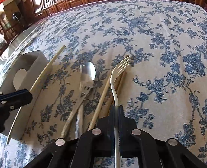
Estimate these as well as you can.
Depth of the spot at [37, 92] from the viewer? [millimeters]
227mm.

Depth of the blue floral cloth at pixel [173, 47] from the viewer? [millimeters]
203mm.

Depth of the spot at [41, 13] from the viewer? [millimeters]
1348mm.

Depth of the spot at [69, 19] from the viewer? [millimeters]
483mm.

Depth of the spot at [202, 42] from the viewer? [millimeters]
189mm.

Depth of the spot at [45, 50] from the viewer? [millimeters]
349mm.

